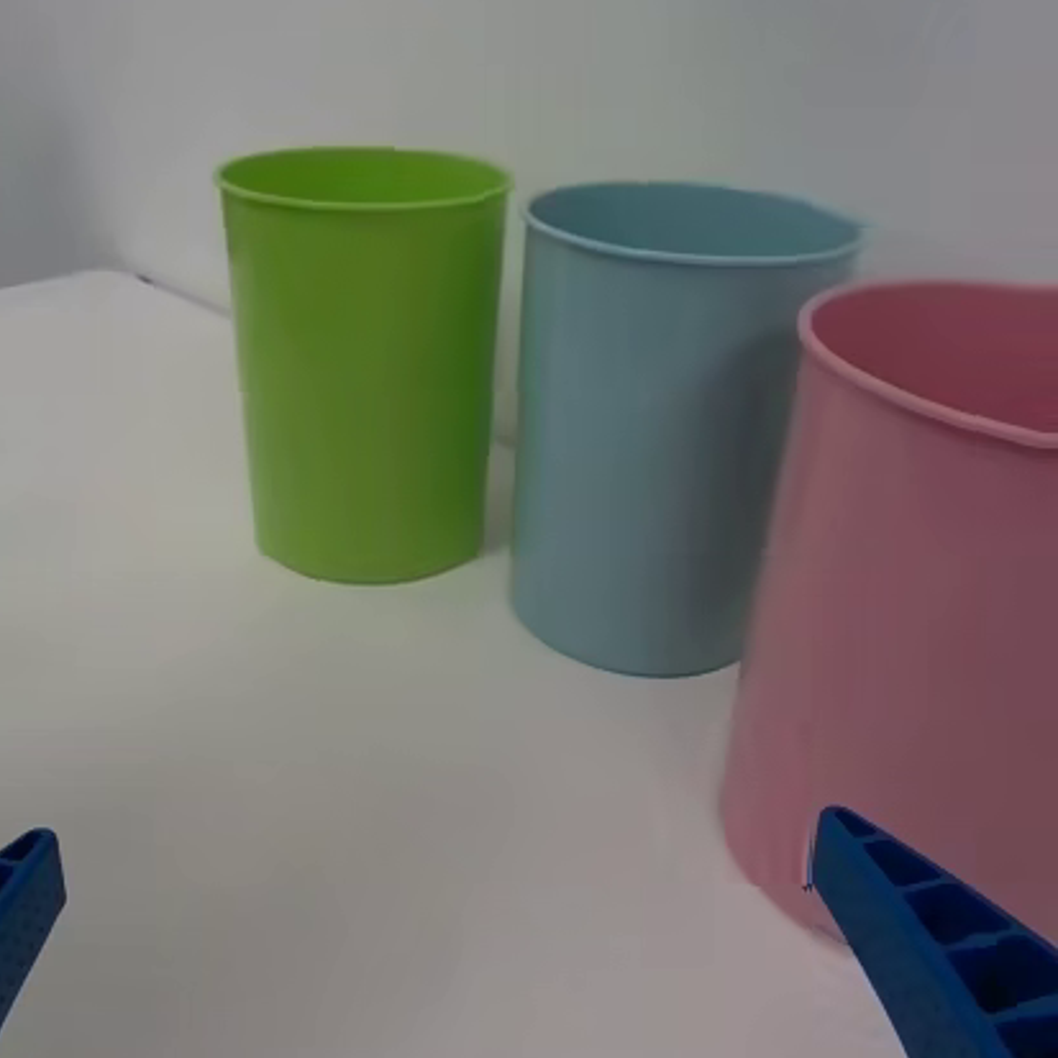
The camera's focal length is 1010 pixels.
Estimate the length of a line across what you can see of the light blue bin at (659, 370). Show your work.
Actual span: about 26.6 cm
Edges: (656, 675), (697, 185)
Span in the image = sqrt((697 - 656)^2 + (675 - 185)^2) = 492 px
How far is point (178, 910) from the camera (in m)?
0.40
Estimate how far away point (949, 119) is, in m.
0.49
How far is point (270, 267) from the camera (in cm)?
51.5
